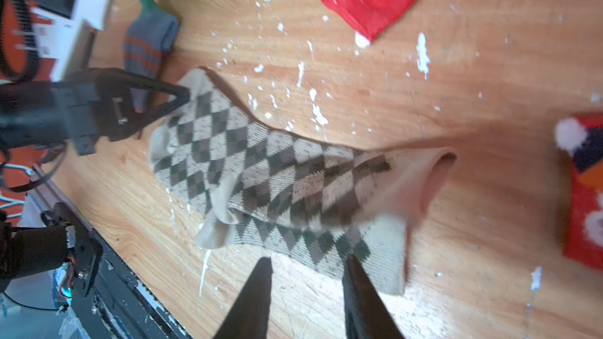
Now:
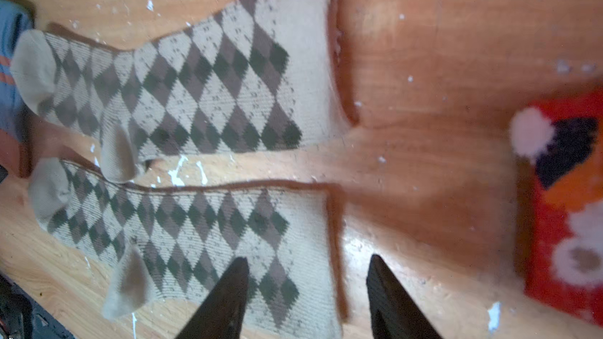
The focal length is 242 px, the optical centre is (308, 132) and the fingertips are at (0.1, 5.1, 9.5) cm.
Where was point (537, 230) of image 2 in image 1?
[573, 203]
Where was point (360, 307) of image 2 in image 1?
[420, 264]
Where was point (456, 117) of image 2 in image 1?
[514, 124]
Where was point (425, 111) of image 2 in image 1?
[490, 118]
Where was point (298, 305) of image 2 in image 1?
[368, 262]
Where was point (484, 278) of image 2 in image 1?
[529, 246]
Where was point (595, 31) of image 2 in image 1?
out of view
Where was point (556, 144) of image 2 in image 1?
[588, 143]
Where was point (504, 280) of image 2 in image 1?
[546, 248]
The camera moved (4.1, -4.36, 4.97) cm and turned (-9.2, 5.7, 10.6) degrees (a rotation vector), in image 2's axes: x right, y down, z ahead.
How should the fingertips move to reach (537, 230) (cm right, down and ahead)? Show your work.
Same point in image 1: (573, 203)
Lens distortion: small
Without the rotation = (573, 203) rotated by (9.2, -5.7, -10.6) degrees = (525, 116)
Disparity in y = 116 − 230 = -114 px
Pixels from centre = 116 − 132 = -16 px
Depth = (focal length × move down − pixels from centre × move ahead) ÷ disparity = (242 × (-4.36) − (-16) × 4.97) ÷ (-114) = (-1055.12 − (-79.52)) ÷ (-114) = -975.6 ÷ (-114) = 8.6 cm
Right of the camera ≈ 8.2 cm
Down from the camera ≈ 3.3 cm
Offset = (right, down, depth) − fingertips = (8.2, 3.3, 8.6) − (0.1, 5.1, 9.5) = (8.1, -1.8, -0.9) cm
Between the fingers? no
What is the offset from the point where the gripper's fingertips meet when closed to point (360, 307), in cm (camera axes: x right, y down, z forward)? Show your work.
Same point in image 1: (420, 264)
Lens distortion: small
Without the rotation = (420, 264) rotated by (9.2, -5.7, -10.6) degrees = (403, 195)
Disparity in y = 195 − 307 = -112 px
Pixels from centre = 195 − 132 = 63 px
Depth = (focal length × move down − pixels from centre × move ahead) ÷ disparity = (242 × (-4.36) − 63 × 4.97) ÷ (-112) = (-1055.12 − 313.11) ÷ (-112) = -1368.23 ÷ (-112) = 12.2 cm
Right of the camera ≈ 2.6 cm
Down from the camera ≈ 8.2 cm
Offset = (right, down, depth) − fingertips = (2.6, 8.2, 12.2) − (0.1, 5.1, 9.5) = (2.5, 3.1, 2.7) cm
Between the fingers? no
